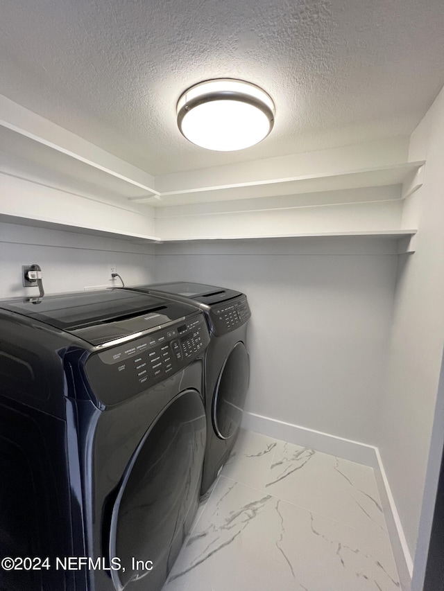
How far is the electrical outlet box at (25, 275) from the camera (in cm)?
132.4
